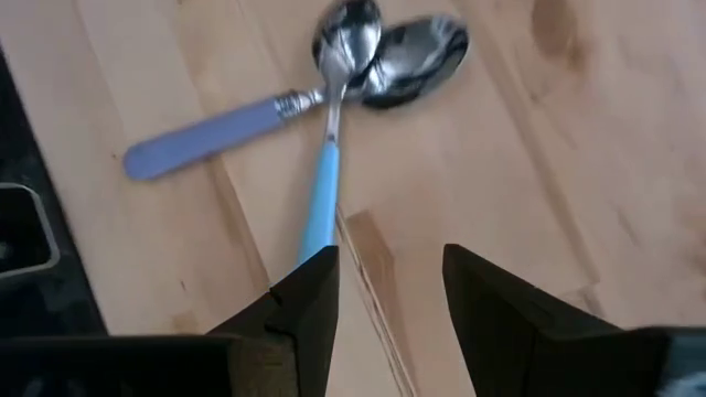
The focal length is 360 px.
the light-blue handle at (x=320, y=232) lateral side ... left
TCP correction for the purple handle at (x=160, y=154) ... left by 10.3 cm / up by 1.7 cm
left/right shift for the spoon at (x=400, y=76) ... right by 0.6 cm
